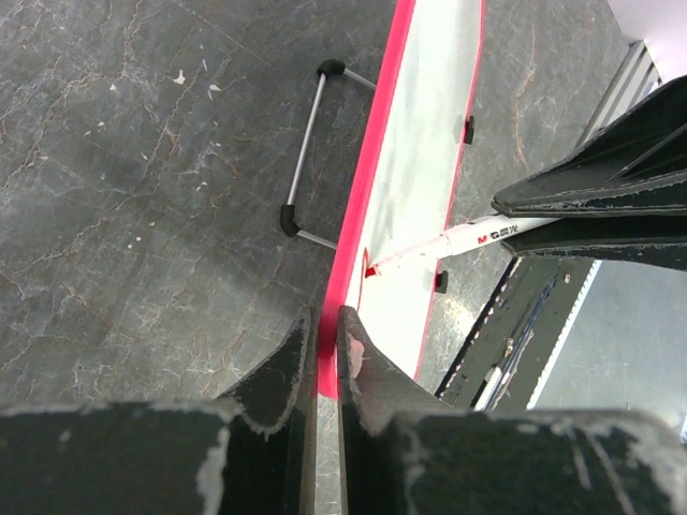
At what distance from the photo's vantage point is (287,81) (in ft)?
1.224

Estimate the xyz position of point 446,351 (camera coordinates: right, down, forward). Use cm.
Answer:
(10.0, 9.2, 45.6)

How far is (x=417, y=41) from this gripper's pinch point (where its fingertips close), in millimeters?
120

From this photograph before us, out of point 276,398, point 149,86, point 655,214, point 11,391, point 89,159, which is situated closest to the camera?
point 276,398

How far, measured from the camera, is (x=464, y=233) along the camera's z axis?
16.6cm

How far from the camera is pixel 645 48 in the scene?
2.407 ft

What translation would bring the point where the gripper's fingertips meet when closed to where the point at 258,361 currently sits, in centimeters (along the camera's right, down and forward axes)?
(-5.9, 5.9, 19.8)

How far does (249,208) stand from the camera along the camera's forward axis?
0.349m

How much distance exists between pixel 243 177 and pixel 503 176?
30.8cm

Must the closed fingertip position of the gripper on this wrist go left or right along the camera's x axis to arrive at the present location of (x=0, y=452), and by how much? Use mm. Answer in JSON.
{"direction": "left", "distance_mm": 19}

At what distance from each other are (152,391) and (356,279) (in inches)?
8.32

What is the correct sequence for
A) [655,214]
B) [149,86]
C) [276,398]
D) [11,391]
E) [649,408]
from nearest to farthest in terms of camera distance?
1. [276,398]
2. [655,214]
3. [11,391]
4. [149,86]
5. [649,408]

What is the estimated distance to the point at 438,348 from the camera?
0.451 meters

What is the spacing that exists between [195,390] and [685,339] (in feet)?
2.591

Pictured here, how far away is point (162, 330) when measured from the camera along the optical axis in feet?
1.017

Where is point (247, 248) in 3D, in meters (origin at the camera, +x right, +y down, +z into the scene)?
(-0.072, -0.007, 0.347)

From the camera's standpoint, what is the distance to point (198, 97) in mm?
331

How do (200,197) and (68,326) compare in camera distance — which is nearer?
(68,326)

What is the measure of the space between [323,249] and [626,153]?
0.252 m

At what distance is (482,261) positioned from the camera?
493 millimetres

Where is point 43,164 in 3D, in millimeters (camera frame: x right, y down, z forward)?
(-182, -56, 276)

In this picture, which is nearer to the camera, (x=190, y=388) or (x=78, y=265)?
(x=78, y=265)

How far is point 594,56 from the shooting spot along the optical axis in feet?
2.122

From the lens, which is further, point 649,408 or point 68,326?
point 649,408

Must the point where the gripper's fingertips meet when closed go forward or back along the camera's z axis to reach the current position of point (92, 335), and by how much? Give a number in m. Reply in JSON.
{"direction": "forward", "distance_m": 0.137}

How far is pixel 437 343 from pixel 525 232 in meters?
0.302

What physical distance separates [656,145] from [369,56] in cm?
30.9
